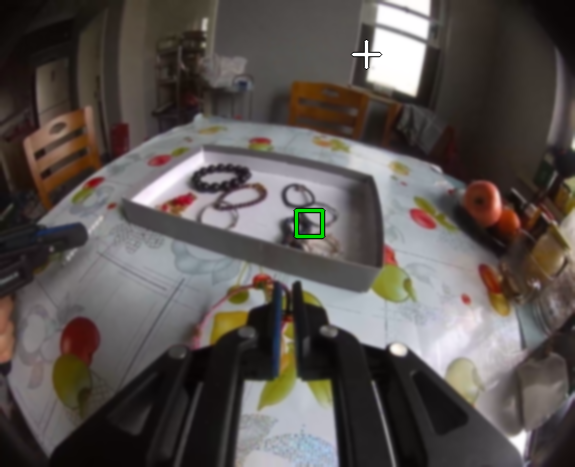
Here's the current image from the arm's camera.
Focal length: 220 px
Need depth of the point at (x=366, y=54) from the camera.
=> Around 93.6 cm.
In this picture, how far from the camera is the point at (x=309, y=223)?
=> Looks like 25.5 cm.
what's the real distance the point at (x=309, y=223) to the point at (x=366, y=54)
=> Best guess: 137.3 cm.
